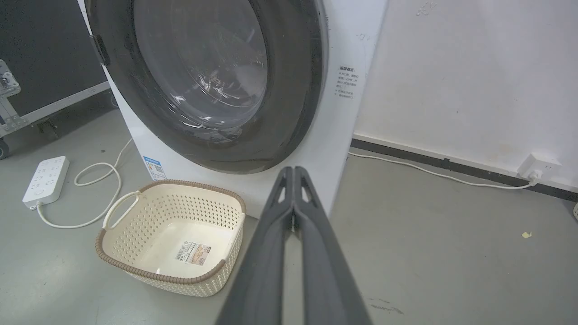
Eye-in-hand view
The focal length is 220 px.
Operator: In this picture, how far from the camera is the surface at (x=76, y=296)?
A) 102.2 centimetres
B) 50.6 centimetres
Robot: B) 50.6 centimetres
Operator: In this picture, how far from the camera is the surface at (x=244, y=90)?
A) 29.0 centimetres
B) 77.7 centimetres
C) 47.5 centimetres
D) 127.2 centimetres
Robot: C) 47.5 centimetres
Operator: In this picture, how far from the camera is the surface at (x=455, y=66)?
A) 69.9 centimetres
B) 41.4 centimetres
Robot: A) 69.9 centimetres
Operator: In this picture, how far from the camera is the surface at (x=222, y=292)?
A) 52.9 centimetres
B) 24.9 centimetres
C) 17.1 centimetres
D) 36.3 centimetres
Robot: A) 52.9 centimetres
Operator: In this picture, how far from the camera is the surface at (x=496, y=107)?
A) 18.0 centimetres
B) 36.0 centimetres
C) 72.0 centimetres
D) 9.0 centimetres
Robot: C) 72.0 centimetres
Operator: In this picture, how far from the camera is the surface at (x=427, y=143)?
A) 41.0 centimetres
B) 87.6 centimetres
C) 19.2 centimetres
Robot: B) 87.6 centimetres
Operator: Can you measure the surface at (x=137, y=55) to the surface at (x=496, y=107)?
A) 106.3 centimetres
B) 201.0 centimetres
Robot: A) 106.3 centimetres
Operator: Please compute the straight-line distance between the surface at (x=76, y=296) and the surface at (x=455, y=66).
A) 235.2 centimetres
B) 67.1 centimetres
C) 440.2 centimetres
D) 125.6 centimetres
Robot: D) 125.6 centimetres
